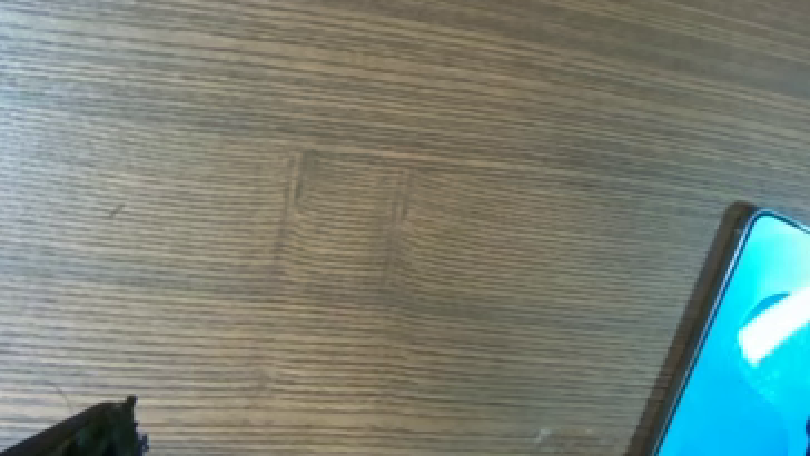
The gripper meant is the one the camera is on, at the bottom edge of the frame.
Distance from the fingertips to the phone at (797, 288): 22.8 centimeters.
